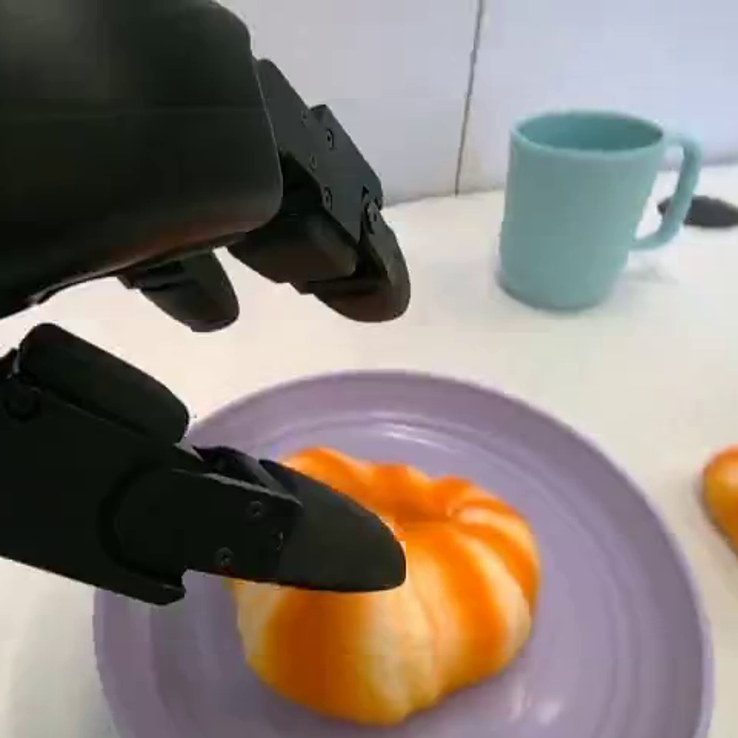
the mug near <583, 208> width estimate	101 mm
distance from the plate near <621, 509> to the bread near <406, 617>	109 mm
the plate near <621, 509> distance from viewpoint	229 mm
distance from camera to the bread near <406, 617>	174 mm
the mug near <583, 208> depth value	314 mm
